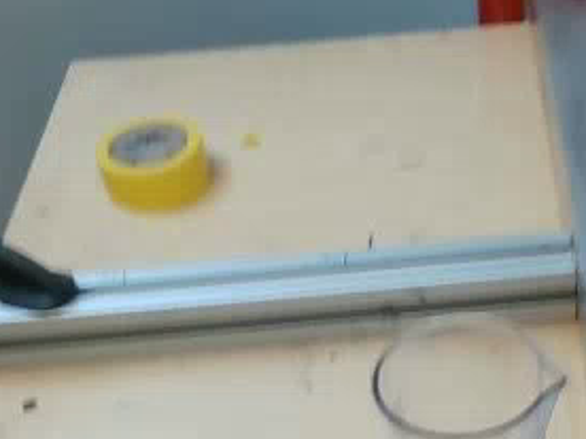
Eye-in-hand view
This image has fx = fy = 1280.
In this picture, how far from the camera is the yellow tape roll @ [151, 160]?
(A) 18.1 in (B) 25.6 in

B

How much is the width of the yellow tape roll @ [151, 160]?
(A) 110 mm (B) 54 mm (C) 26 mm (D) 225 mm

B

